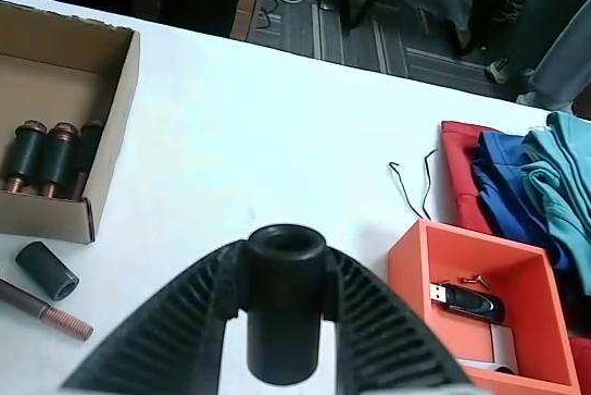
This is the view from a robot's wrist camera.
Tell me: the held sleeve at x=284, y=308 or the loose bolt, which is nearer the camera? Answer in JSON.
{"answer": "held sleeve"}
